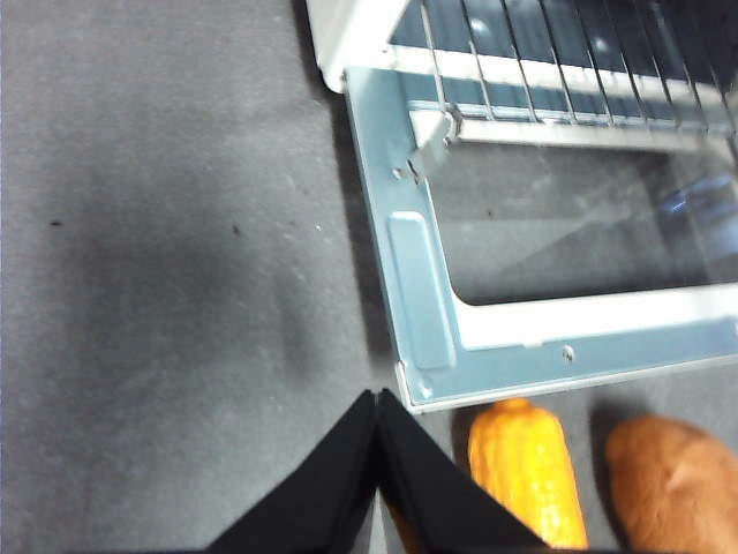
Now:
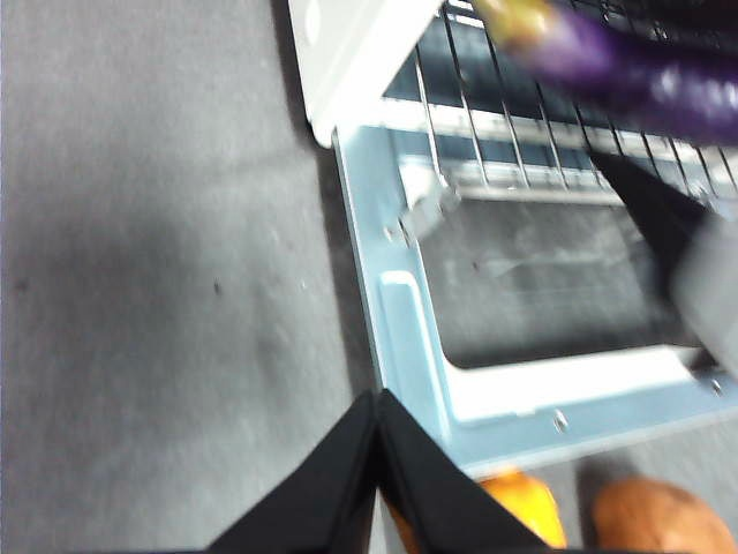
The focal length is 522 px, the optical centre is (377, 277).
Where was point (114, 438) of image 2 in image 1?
[143, 362]
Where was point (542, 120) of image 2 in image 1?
[554, 64]
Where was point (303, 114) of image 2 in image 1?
[315, 65]
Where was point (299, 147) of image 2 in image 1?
[313, 98]
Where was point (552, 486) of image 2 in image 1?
[565, 423]
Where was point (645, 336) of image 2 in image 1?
[665, 280]
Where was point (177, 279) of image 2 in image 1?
[197, 221]
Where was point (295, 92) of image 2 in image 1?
[308, 46]
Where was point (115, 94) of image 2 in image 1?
[137, 49]
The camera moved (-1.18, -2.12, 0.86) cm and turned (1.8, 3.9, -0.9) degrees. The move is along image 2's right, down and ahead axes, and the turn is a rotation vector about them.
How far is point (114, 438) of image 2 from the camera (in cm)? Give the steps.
Match in image 1: (143, 362)
Lens distortion: small
Without the rotation = (143, 362) rotated by (-1.8, -3.9, 0.9) degrees = (96, 378)
Parallax in y = 378 - 438 = -60 px
Pixels from centre = 378 - 277 = 101 px
Depth = (focal length * move down - pixels from centre * move ahead) / parallax = (522 * (-2.12) - 101 * 0.86) / (-60) = (-1106.64 - 86.86) / (-60) = -1193.5 / (-60) = 19.9 cm
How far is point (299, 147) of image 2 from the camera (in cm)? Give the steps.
Match in image 1: (313, 98)
Lens distortion: small
Without the rotation = (313, 98) rotated by (-1.8, -3.9, 0.9) degrees = (280, 113)
Parallax in y = 113 - 147 = -34 px
Pixels from centre = 113 - 277 = -164 px
Depth = (focal length * move down - pixels from centre * move ahead) / parallax = (522 * (-2.12) - (-164) * 0.86) / (-34) = (-1106.64 - (-141.04)) / (-34) = -965.6 / (-34) = 28.4 cm
